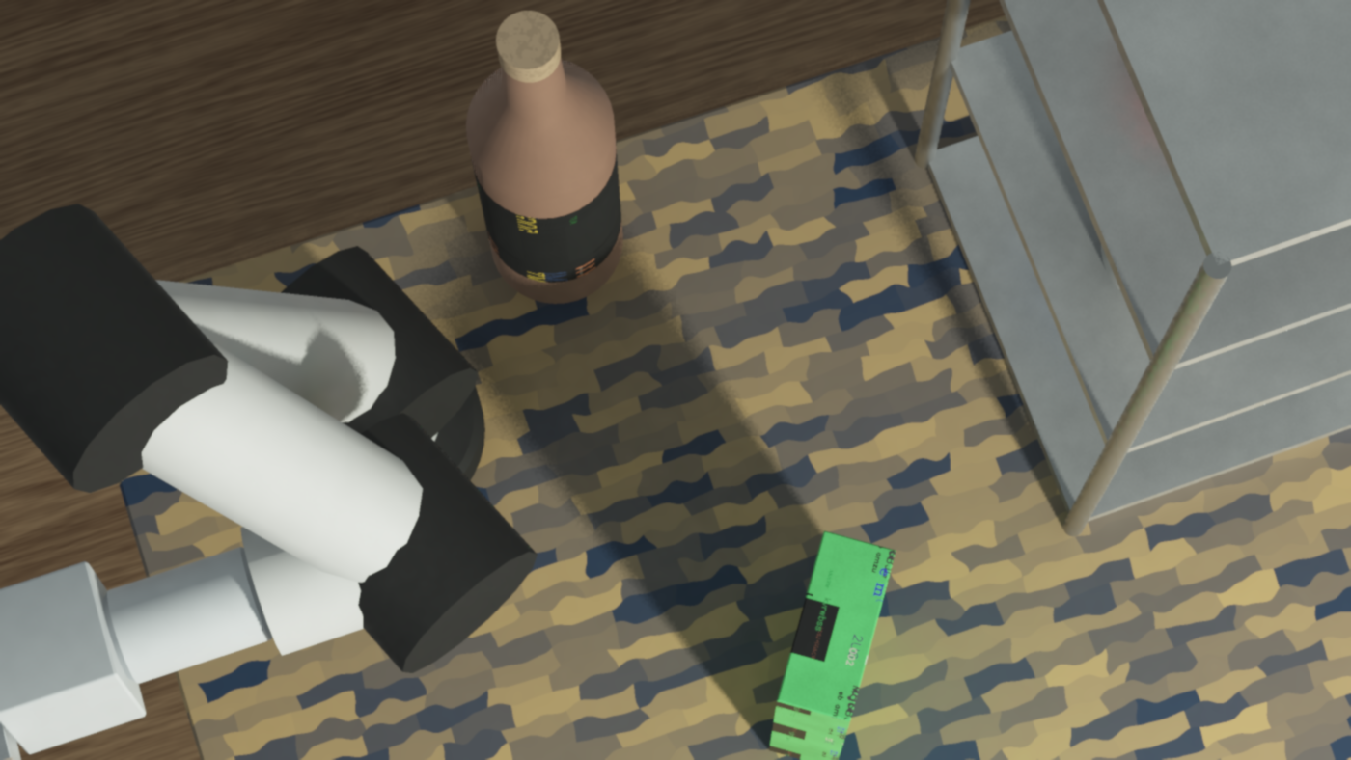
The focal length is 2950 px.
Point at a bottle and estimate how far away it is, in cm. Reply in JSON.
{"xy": [545, 166], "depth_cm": 148.1}
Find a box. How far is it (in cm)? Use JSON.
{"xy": [830, 648], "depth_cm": 145.5}
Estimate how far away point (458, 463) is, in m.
1.61
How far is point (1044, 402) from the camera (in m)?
1.65
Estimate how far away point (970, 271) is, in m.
1.68
